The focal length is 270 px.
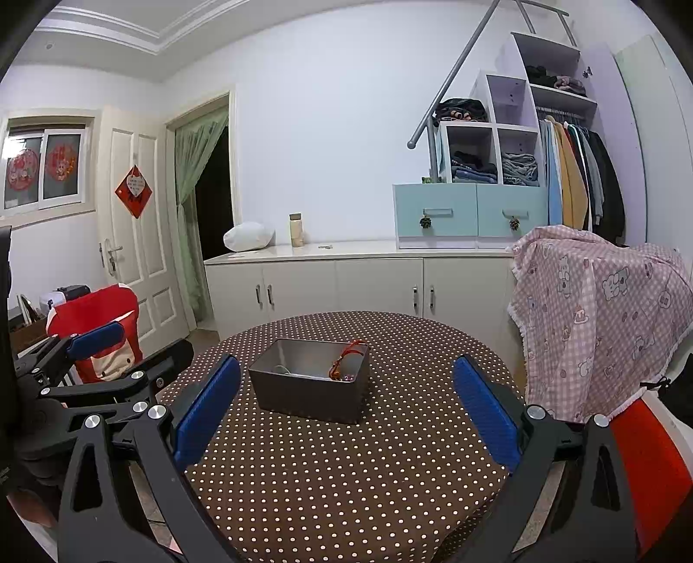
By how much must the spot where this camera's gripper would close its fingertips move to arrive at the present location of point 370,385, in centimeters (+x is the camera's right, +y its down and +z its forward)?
(3.5, 11.3, 24.0)

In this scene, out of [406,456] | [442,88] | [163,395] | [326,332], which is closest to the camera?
[406,456]

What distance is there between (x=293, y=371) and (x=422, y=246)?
902 mm

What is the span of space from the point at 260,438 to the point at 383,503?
0.16m

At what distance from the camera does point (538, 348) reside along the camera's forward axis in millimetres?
822

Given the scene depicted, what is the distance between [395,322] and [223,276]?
41.88 inches

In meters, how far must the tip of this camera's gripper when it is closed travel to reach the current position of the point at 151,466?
0.10

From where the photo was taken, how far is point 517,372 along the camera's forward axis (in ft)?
3.46

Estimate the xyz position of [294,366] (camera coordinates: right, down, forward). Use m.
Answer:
(-0.081, 0.131, 0.400)

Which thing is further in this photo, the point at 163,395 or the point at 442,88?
the point at 442,88

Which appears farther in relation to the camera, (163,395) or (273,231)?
(273,231)

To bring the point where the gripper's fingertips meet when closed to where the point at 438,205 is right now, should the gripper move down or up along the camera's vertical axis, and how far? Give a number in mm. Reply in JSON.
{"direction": "up", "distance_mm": 369}

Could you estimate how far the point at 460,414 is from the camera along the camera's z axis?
28.3 centimetres

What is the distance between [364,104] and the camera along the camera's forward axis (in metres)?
1.35

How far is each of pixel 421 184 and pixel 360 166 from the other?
1.721ft

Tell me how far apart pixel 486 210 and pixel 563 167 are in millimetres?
449

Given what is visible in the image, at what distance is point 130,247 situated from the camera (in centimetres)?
145.2

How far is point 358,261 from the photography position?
1126 mm

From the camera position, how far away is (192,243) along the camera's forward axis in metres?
2.30

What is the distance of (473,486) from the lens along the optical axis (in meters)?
0.18

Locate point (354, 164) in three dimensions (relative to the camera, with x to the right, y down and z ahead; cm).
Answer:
(4.8, -68.9, 146.4)

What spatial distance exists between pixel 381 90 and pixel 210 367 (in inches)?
64.30

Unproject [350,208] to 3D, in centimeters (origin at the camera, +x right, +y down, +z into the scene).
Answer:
(2.5, -43.8, 154.0)

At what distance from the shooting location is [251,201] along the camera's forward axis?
1.68 meters

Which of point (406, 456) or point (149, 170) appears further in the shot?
point (149, 170)

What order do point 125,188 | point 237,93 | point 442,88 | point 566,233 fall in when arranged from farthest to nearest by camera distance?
1. point 237,93
2. point 125,188
3. point 442,88
4. point 566,233

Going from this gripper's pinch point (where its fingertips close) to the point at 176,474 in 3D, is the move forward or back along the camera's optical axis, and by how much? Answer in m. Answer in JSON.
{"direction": "back", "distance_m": 0.086}
